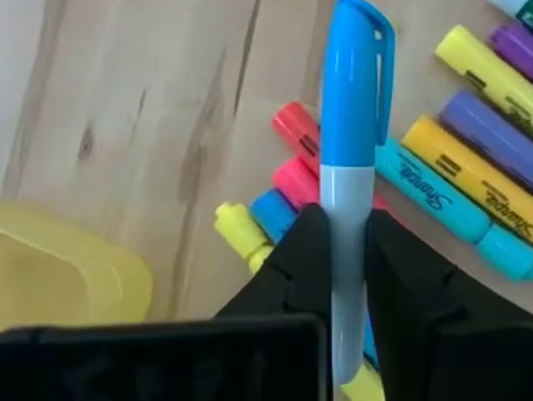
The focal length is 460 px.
How wide is the blue cap at pixel (358, 52) where the fingers would close on it? In millimetres, please. Just the number.
15

Along whichever side is longest, how long is the blue cap at pixel (358, 52)? In millimetres, please. Just the number.
34

I'm trying to figure out if the long yellow marker at pixel (451, 157) or the blue cap at pixel (358, 52) is closer to the camera. Which?
blue cap

What's the as-the-crow-flies distance from the long yellow marker at pixel (451, 157) to the blue cap at pixel (358, 52)? In millimetres, please. Just the number.
140

